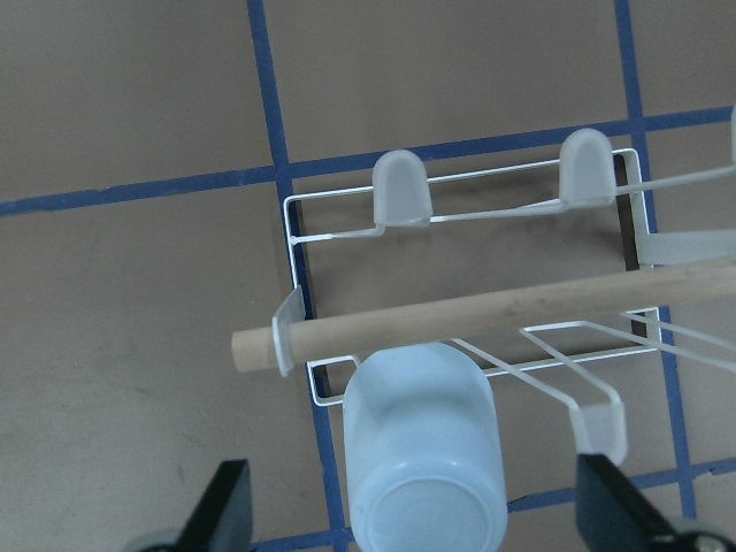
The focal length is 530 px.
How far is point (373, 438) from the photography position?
0.200 metres

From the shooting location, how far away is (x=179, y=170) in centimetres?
33.3

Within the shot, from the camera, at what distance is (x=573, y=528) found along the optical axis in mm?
358

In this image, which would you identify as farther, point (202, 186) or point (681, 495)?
point (681, 495)

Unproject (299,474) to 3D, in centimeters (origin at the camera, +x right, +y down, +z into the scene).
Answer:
(-4.6, 12.8, 34.5)

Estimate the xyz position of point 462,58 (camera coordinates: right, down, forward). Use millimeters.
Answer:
(59, -139, 341)

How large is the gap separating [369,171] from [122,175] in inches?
6.03

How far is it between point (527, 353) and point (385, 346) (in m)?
0.204

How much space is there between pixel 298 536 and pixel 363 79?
11.64 inches

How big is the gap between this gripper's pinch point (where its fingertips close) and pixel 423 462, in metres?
0.025

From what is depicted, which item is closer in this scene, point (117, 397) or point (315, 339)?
point (315, 339)

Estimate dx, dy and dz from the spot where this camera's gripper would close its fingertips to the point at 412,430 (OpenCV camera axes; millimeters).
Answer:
(4, -1, 35)

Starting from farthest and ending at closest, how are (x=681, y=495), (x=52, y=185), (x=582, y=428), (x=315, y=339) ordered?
(x=681, y=495) > (x=52, y=185) > (x=582, y=428) > (x=315, y=339)

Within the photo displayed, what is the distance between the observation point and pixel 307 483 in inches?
13.60

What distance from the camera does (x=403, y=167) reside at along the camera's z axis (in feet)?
0.601

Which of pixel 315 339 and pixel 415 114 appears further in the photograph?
pixel 415 114

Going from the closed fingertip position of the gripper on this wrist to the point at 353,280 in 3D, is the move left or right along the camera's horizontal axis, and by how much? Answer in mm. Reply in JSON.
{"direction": "left", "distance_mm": 22}

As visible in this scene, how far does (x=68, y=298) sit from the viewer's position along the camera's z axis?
331mm

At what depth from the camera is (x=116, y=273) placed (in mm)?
333

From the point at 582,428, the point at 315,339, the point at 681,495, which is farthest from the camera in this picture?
the point at 681,495

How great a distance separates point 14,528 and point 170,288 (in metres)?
0.181

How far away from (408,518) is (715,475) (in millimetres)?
290

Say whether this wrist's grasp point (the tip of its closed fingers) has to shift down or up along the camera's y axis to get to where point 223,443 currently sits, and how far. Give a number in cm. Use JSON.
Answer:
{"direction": "down", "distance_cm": 4.9}

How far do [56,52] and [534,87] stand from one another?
0.979ft

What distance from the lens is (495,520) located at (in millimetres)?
188

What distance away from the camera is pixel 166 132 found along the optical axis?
331 millimetres

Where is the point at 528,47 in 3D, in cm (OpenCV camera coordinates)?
(10.2, -14.7, 34.4)
